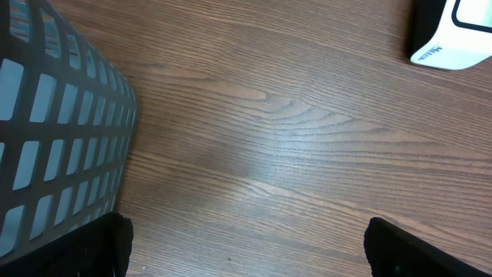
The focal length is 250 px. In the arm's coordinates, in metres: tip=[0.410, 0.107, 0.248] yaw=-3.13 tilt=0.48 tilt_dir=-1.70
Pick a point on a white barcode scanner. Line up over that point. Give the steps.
White barcode scanner: at (451, 45)
Where the gripper would land: (232, 166)
Error right in the image ≈ 0.271 m
Error up in the image ≈ 0.158 m
Image right, in the arm's axes = (cos(yaw), sin(yaw)) = (cos(-3.13), sin(-3.13)) = (-1.000, -0.012)
Image up, in the arm's axes = (-sin(yaw), cos(yaw)) = (0.012, -1.000)
Move = error right × image right + error up × image up = 0.271 × (-1.000, -0.012) + 0.158 × (0.012, -1.000) = (-0.269, -0.161) m
Target = tip + move = (0.410, 0.107) + (-0.269, -0.161) = (0.141, -0.054) m
Distance to move = √((-0.269)² + (-0.161)²) = 0.313 m
Already lined up (within 0.02 m)? 0.313 ≥ 0.02, so no
